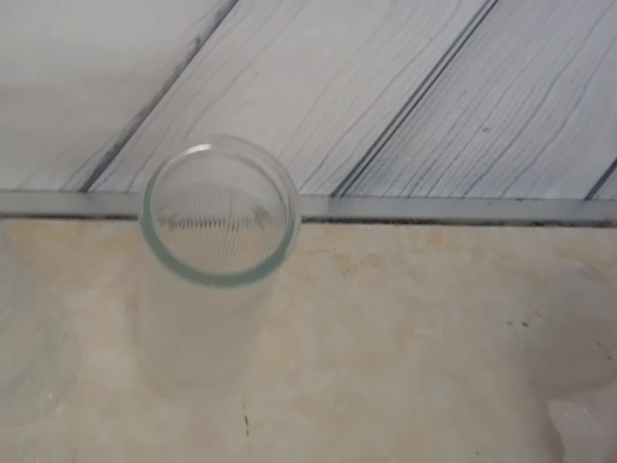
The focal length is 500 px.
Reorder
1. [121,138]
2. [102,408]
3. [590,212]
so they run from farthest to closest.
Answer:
[590,212] > [121,138] > [102,408]

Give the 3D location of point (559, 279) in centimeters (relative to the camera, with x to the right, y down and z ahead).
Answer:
(19.2, 3.6, 48.9)

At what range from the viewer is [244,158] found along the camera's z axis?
218mm

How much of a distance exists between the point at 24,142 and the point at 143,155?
9.6 cm

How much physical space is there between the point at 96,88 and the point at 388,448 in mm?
312

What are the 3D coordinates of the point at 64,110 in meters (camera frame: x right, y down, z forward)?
(-0.177, -0.084, 0.335)

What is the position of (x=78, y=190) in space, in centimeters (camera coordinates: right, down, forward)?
(-20.1, -3.4, 40.6)

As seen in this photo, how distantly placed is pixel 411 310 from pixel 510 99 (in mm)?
164

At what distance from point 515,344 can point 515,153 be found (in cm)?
14.9

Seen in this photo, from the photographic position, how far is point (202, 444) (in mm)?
343

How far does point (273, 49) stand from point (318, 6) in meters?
0.037

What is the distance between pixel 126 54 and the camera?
0.309 meters

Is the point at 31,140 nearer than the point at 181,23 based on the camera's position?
No

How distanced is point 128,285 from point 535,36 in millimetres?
324

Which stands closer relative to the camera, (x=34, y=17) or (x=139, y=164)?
(x=34, y=17)

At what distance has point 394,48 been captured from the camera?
0.365m

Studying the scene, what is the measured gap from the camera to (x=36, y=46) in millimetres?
287

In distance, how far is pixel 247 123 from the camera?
38.9 cm

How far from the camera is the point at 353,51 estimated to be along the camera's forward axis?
14.12 inches

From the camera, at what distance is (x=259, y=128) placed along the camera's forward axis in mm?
396

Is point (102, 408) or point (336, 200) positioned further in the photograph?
point (336, 200)

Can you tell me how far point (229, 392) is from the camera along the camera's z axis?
0.363 m

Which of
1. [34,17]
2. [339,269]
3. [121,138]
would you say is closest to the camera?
[34,17]
